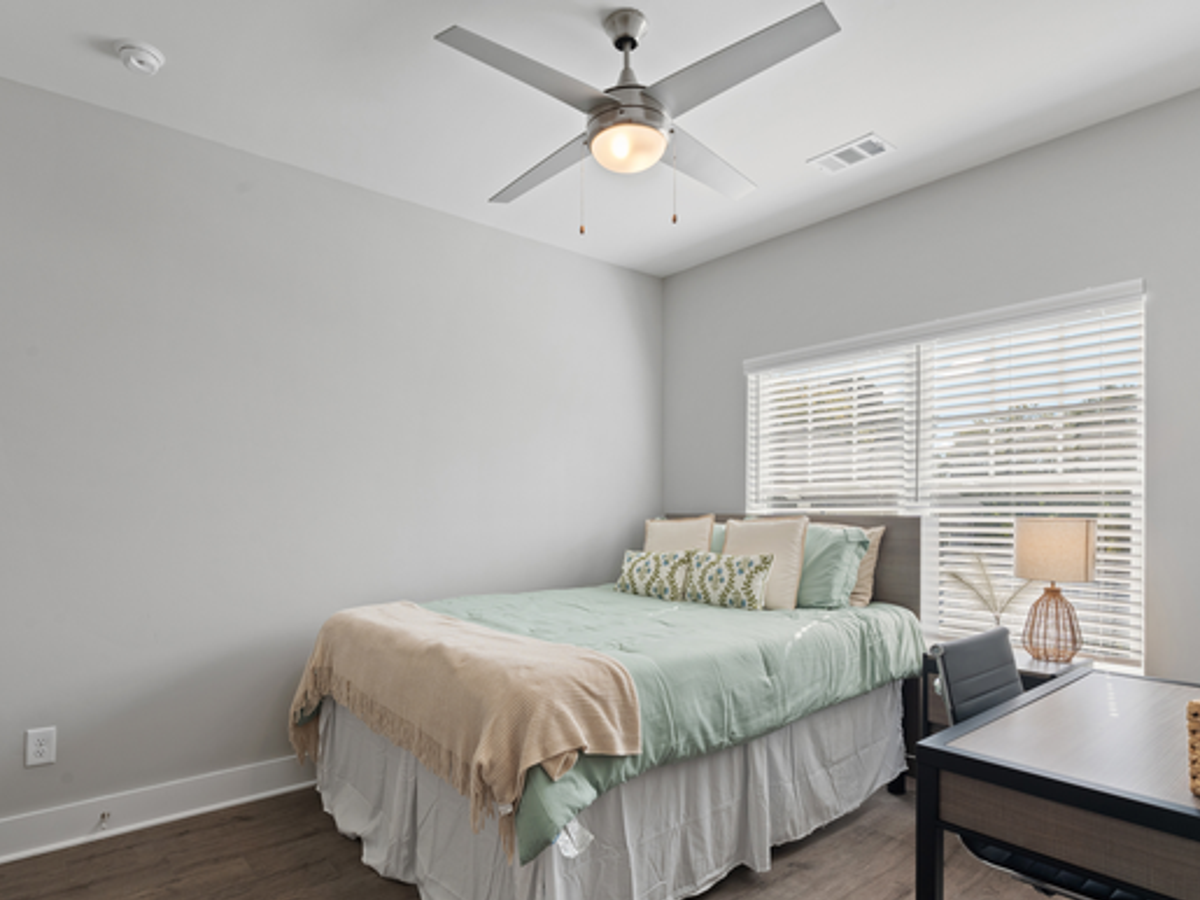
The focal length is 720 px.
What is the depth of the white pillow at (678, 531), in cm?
394.9
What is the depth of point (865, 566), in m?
3.369
